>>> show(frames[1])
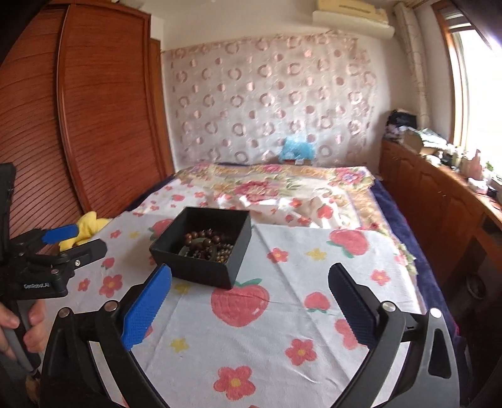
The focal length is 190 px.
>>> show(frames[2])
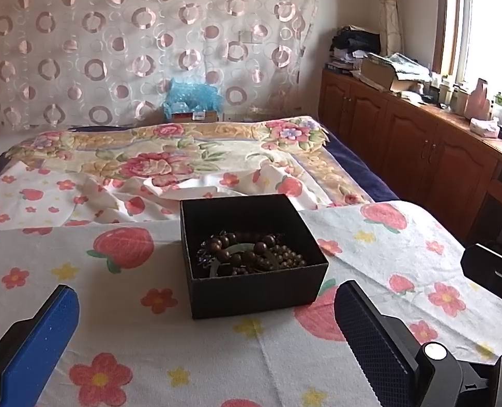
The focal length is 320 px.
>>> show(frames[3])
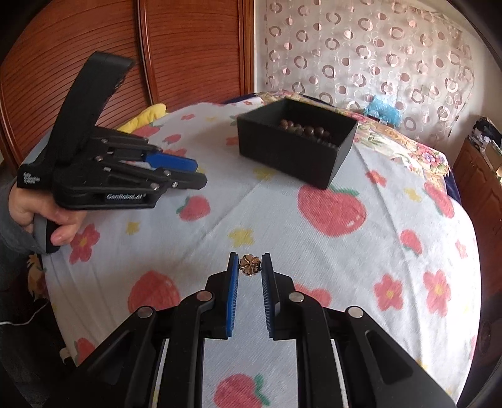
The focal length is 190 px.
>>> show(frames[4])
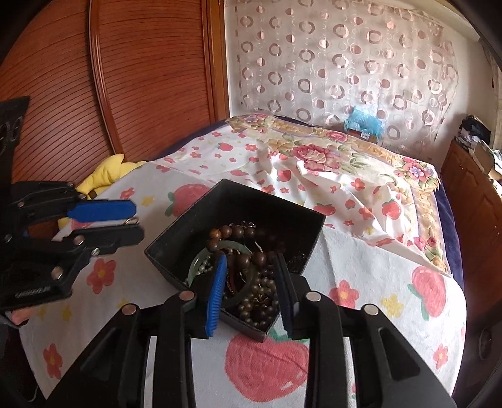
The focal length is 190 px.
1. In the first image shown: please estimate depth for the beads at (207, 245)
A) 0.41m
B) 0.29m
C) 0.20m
B)
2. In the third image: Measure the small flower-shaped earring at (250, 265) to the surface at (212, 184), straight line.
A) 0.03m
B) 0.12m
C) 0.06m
B)
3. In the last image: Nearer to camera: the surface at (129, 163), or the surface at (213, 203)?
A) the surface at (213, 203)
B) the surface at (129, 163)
A)
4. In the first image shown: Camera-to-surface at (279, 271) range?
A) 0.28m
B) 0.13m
A)
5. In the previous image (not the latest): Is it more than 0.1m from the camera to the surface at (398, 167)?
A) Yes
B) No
A)
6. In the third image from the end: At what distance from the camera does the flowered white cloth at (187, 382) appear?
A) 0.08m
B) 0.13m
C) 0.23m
C)
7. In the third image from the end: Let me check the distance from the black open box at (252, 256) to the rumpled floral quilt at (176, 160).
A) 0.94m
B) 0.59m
A)
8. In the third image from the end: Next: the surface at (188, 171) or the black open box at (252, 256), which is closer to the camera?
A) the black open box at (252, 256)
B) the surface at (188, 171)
A)
